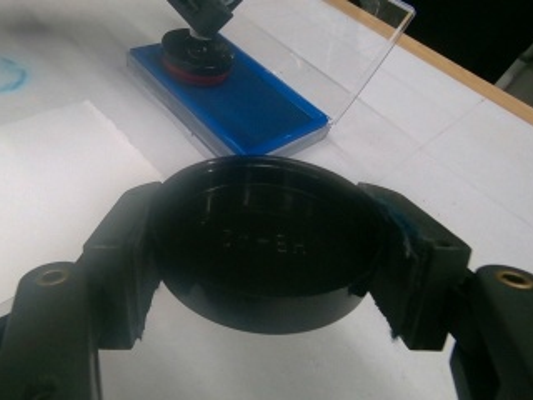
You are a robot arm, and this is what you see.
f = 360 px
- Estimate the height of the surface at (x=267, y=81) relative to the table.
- 1.5cm
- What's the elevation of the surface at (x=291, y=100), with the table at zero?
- 1.5cm
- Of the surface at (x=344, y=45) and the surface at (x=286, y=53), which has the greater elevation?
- the surface at (x=344, y=45)
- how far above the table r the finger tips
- 7.2cm
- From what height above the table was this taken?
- 15.9cm
